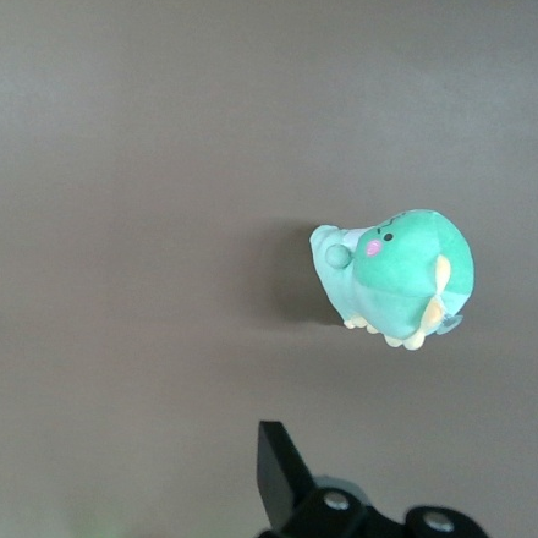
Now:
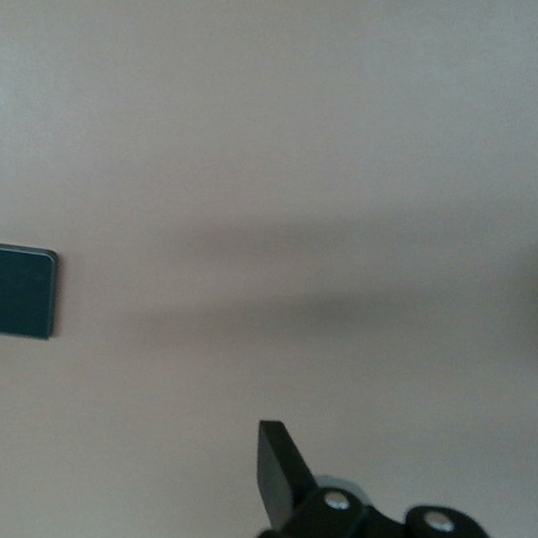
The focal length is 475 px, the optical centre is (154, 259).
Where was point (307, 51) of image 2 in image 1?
[87, 71]
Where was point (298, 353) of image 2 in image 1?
[66, 289]
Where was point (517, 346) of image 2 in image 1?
[225, 307]
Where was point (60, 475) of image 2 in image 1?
out of view
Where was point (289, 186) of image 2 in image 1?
[67, 163]
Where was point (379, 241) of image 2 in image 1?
[129, 213]
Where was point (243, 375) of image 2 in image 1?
[25, 299]
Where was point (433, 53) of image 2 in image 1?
[173, 86]
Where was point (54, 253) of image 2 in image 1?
out of view
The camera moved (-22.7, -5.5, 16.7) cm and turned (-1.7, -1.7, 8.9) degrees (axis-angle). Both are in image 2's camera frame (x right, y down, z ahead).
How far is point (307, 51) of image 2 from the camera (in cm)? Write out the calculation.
Same point in image 1: (87, 71)
Lens distortion: small
Without the rotation = (87, 71) rotated by (1.7, 1.7, -8.9) degrees = (71, 67)
Parallax in x = 71 - 307 = -236 px
Pixels from centre = 71 - 154 = -83 px
Depth = (focal length * move right - pixels from centre * move ahead) / parallax = (475 * (-22.7) - (-83) * 16.7) / (-236) = (-10782.5 - (-1386.1)) / (-236) = -9396.4 / (-236) = 39.8 cm
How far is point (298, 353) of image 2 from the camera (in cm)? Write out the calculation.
Same point in image 1: (66, 289)
Lens distortion: small
Without the rotation = (66, 289) rotated by (1.7, 1.7, -8.9) degrees = (85, 287)
Parallax in x = 85 - 298 = -213 px
Pixels from centre = 85 - 154 = -69 px
Depth = (focal length * move right - pixels from centre * move ahead) / parallax = (475 * (-22.7) - (-69) * 16.7) / (-213) = (-10782.5 - (-1152.3)) / (-213) = -9630.2 / (-213) = 45.2 cm
